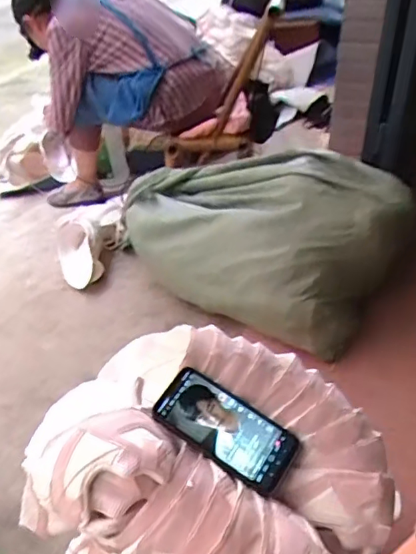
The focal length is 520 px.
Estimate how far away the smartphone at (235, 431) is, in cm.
59.6
